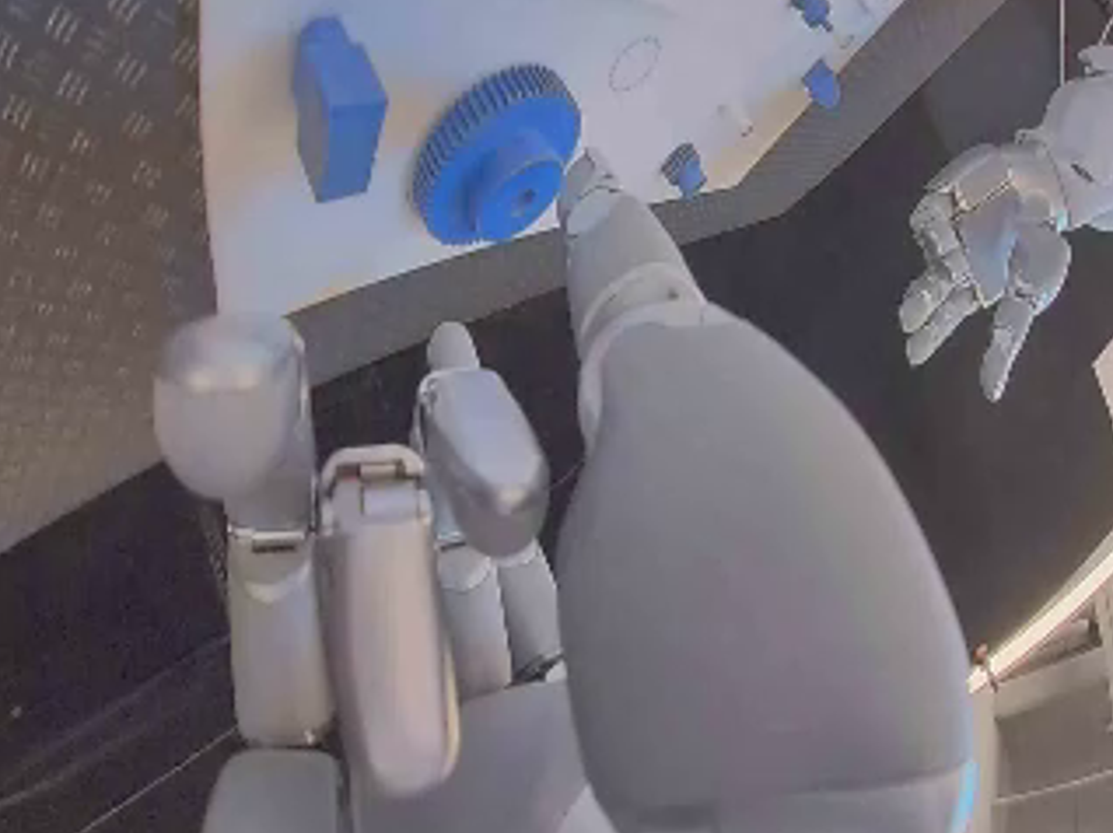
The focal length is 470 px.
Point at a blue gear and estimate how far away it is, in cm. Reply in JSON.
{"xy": [502, 152], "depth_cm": 13.1}
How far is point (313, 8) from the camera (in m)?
0.071
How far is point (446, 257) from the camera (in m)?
0.192
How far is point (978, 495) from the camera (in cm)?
86.5
